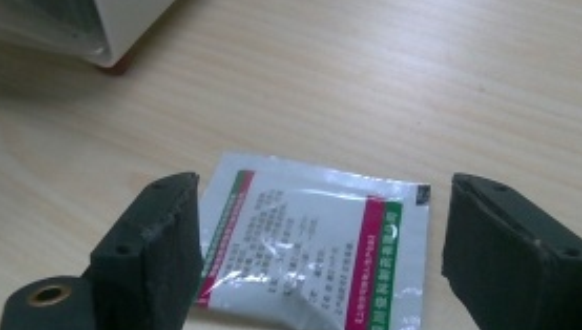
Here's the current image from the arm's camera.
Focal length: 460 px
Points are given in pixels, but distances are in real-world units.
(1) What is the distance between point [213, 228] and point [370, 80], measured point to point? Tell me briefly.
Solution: About 10.7 cm.
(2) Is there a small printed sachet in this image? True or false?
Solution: true
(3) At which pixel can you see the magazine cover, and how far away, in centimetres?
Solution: No magazine cover in view, so I can't say.
